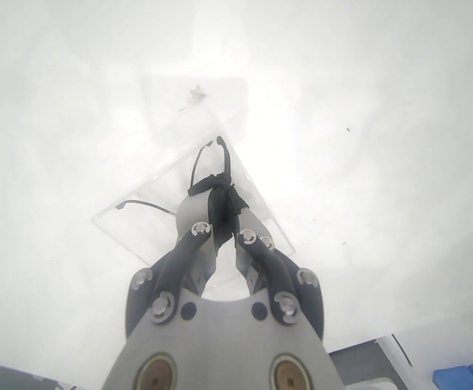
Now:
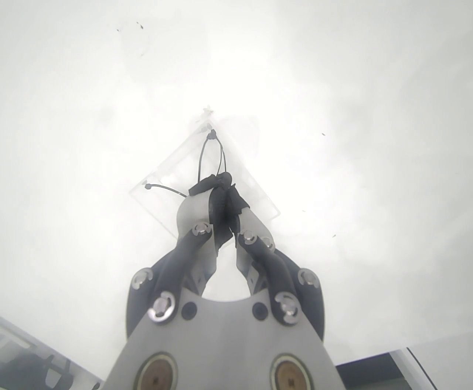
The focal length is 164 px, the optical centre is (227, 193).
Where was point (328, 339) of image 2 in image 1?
[325, 335]
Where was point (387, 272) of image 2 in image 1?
[389, 274]
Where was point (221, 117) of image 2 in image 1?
[215, 105]
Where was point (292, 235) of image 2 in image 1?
[298, 244]
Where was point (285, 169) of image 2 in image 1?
[296, 172]
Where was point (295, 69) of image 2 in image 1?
[319, 39]
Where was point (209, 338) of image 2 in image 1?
moved
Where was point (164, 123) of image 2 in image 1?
[135, 113]
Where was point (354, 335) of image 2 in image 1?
[349, 329]
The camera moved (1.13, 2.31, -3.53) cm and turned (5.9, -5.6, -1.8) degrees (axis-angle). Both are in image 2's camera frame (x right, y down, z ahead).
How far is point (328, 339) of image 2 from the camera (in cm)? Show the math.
In image 1: (325, 335)
Lens distortion: small
With the camera's turn undone = (325, 335) rotated by (-5.9, 5.6, 1.8) degrees = (355, 384)
Parallax in y = 384 - 339 = 45 px
Pixels from centre = 384 - 193 = 191 px
Depth = (focal length * move down - pixels from centre * move ahead) / parallax = (164 * 2.31 - 191 * (-3.53)) / 45 = (378.84 - (-674.23)) / 45 = 1053.07 / 45 = 23.4 cm
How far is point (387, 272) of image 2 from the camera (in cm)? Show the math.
In image 1: (389, 274)
Lens distortion: small
With the camera's turn undone = (389, 274) rotated by (-5.9, 5.6, 1.8) degrees = (433, 314)
Parallax in x = 433 - 387 = 46 px
Pixels from centre = 433 - 227 = 206 px
Depth = (focal length * move right - pixels from centre * move ahead) / parallax = (164 * 1.13 - 206 * (-3.53)) / 46 = (185.32 - (-727.18)) / 46 = 912.5 / 46 = 19.8 cm
